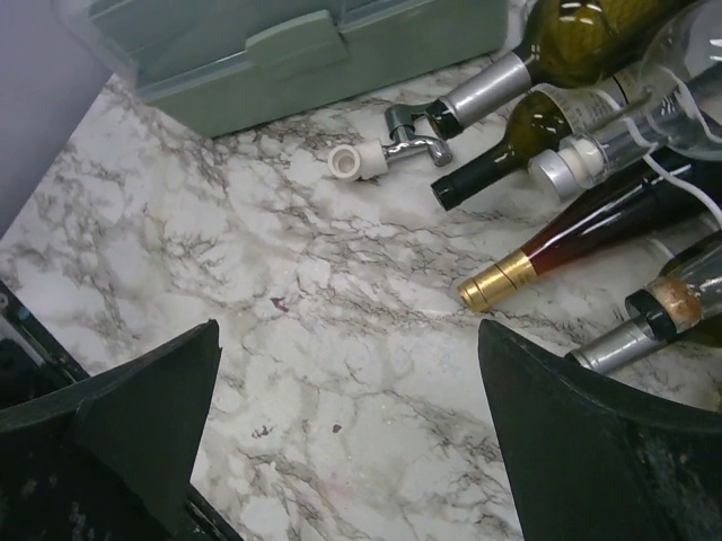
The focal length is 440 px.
Could you check whether the wine bottle seen at (553, 113) is right or left of the gripper in this image? Answer in JSON.
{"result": "right"}

From the camera's viewpoint, is the white label seen at (582, 107) to the left of the gripper? Answer in JSON.
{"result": false}

